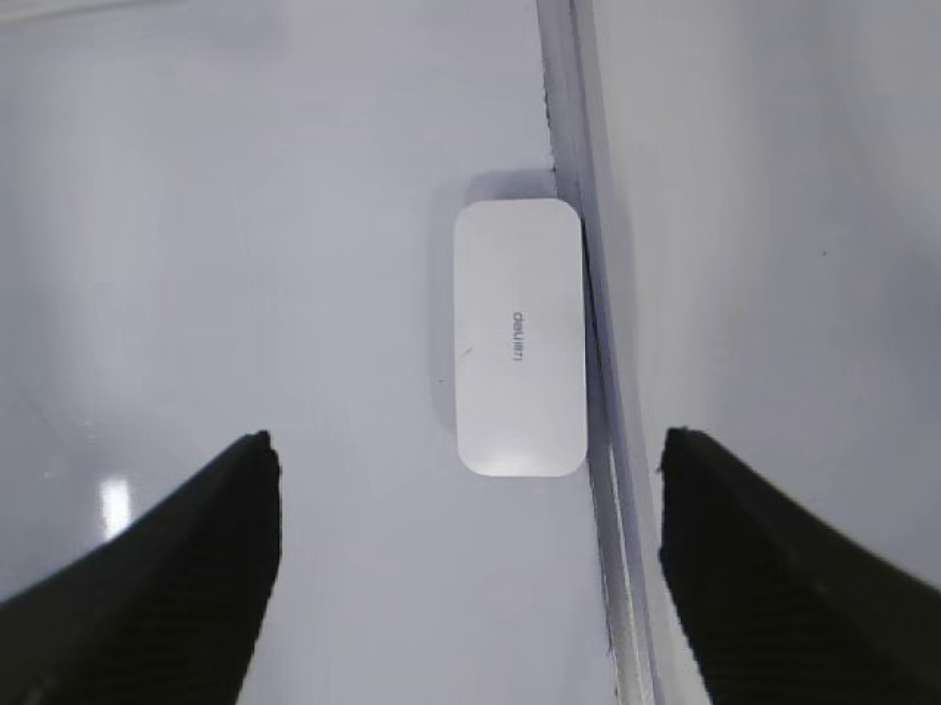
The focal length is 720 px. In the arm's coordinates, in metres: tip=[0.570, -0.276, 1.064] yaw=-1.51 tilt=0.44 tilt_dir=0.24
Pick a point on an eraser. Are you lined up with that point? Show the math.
Eraser: pixel (518, 338)
Spot straight below the gripper: (497, 382)
Gap right in the image ≈ 0.010 m
Gap up in the image ≈ 0.021 m
Image right, in the arm's axes = (cos(yaw), sin(yaw)) = (cos(-1.51), sin(-1.51)) = (0.061, -0.998)
Image up, in the arm's axes = (-sin(yaw), cos(yaw)) = (0.998, 0.061)
Move = gap right × image right + gap up × image up = 0.010 × (0.061, -0.998) + 0.021 × (0.998, 0.061) = (0.022, -0.009) m
New position = tip + move = (0.570, -0.276) + (0.022, -0.009) = (0.592, -0.285) m
Length of the move = √(0.022² + (-0.009)²) = 0.024 m
Lined up (within 0.02 m)? 0.024 ≥ 0.02, so no
